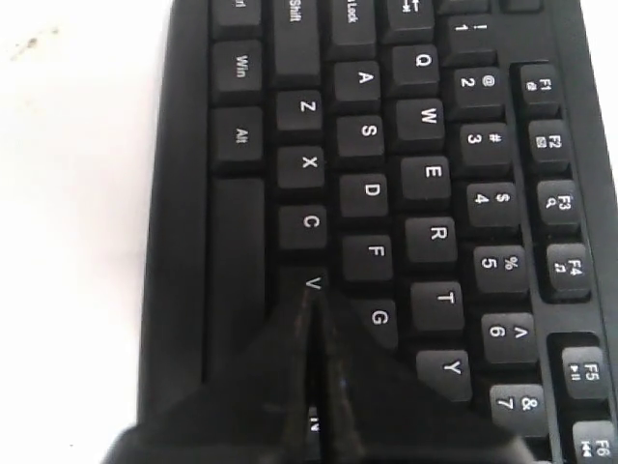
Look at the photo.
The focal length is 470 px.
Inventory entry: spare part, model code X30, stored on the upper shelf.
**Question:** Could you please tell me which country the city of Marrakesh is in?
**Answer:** Marrakesh is in Morocco.

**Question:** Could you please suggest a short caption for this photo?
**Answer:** A black keyboard seen sideways on a white surface.

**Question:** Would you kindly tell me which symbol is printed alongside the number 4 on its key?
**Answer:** A dollar sign is printed alongside the number 4.

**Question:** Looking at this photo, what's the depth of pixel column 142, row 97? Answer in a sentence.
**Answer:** The depth of pixel column 142, row 97 is 17.6 cm.

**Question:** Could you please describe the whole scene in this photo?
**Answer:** A black computer keyboard lies on a white surface, turned sideways so that its lettering reads at a right angle to the view. A dark, blurry shape, likely part of the gripper, covers some of the keys at the bottom of the photo.

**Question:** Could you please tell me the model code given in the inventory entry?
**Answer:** The model code given is X30.

